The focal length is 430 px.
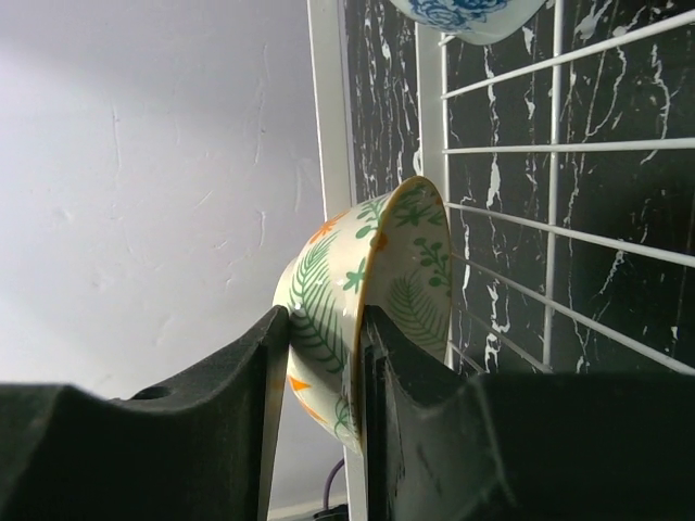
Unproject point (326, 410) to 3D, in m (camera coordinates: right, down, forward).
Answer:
(-0.007, 0.048, 0.139)

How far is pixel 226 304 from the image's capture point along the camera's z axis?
2.237ft

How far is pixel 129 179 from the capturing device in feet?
1.961

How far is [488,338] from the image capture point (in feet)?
0.944

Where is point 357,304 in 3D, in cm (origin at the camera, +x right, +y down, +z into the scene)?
(0.3, 1.2, 12.5)

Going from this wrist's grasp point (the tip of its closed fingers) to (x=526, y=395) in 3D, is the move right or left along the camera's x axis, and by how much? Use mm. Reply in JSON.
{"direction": "right", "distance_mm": 22}

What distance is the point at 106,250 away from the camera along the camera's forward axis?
621 millimetres

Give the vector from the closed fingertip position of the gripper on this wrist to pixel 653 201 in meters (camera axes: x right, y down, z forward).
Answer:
(0.120, -0.040, 0.005)

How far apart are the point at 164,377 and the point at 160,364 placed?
2.5cm

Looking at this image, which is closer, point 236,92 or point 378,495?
point 378,495

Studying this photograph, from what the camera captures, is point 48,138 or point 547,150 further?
point 48,138

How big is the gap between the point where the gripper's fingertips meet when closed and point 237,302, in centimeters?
56.3

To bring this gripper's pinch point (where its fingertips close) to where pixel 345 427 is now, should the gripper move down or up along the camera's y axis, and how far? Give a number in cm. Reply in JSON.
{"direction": "down", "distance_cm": 3.4}

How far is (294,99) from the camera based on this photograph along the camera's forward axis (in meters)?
0.608

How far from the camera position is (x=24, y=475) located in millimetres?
29

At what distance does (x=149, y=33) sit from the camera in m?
0.549

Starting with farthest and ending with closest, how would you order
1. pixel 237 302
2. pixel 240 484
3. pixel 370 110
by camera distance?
pixel 237 302, pixel 370 110, pixel 240 484

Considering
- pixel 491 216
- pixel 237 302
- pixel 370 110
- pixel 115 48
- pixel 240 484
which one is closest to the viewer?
pixel 240 484

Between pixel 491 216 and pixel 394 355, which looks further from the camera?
pixel 491 216

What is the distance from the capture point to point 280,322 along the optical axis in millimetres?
129

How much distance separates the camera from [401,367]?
0.289ft

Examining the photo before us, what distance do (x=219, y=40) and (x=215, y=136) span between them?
124 mm

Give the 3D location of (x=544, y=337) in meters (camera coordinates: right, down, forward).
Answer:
(0.105, 0.039, 0.227)

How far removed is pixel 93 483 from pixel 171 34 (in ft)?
2.114

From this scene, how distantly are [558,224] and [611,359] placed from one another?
6.6 centimetres

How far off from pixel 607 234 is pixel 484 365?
0.481ft

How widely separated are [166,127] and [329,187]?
0.471 metres
